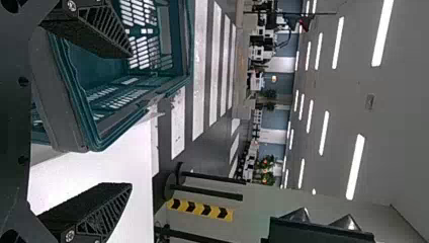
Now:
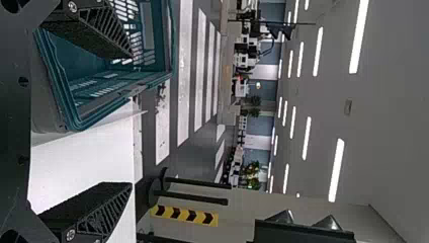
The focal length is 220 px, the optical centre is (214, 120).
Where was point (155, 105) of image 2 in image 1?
[170, 101]
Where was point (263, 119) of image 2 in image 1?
[279, 113]
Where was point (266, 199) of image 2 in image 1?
[281, 196]
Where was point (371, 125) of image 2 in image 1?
[395, 121]
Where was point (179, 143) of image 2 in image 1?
[194, 138]
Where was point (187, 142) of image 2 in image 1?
[202, 137]
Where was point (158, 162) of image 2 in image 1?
[173, 157]
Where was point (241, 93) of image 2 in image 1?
[256, 87]
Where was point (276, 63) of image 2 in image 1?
[293, 55]
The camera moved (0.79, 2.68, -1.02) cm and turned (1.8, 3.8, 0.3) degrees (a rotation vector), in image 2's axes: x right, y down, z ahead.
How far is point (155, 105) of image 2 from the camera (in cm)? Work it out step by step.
In image 1: (170, 101)
Lens distortion: small
With the camera's turn undone = (170, 101) rotated by (-1.8, -3.8, -0.3) degrees = (155, 108)
Shift in y = 108 − 105 = 3 px, too small to triangulate
Depth ≈ 245.1 cm
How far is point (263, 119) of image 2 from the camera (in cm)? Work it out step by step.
In image 1: (279, 113)
Lens distortion: small
With the camera's turn undone = (279, 113) rotated by (-1.8, -3.8, -0.3) degrees = (263, 120)
Shift in y = 120 − 119 = 1 px, too small to triangulate
Depth ≈ 1270.8 cm
